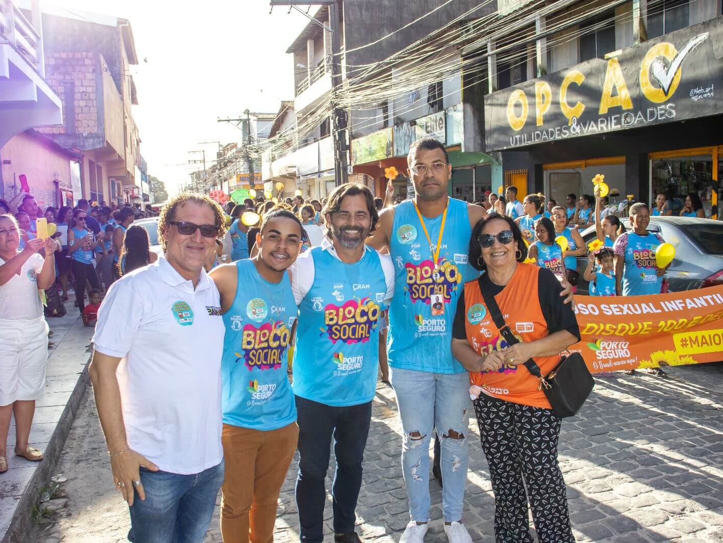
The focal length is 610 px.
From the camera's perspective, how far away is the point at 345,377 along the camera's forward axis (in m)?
3.16

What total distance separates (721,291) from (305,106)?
33.6 meters

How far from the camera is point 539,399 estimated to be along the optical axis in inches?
118

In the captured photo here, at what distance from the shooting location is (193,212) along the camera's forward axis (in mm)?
2498

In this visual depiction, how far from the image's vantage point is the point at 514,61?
1774cm

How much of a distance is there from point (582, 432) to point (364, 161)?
22.2 m

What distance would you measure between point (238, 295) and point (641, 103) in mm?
11493

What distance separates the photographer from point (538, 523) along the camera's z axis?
3001 mm

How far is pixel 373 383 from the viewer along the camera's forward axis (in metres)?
3.33

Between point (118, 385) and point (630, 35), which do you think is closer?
point (118, 385)

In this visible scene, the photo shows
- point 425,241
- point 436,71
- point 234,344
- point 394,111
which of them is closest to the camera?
point 234,344

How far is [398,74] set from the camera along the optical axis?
77.8ft

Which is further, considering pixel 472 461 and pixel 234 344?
pixel 472 461

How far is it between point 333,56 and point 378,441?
1984 centimetres

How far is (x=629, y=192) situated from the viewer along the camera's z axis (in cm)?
1460

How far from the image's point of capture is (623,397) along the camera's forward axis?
5.98m

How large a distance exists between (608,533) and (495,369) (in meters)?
1.35

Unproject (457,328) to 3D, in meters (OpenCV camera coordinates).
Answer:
(0.52, 0.31, 3.31)

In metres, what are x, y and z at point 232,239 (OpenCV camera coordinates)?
(-1.85, -0.46, 8.75)

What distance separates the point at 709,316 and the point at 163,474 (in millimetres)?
5384

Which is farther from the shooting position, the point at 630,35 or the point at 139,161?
the point at 139,161

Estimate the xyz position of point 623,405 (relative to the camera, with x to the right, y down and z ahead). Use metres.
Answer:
(2.49, 1.27, 5.72)

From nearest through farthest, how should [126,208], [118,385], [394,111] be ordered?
[118,385]
[126,208]
[394,111]
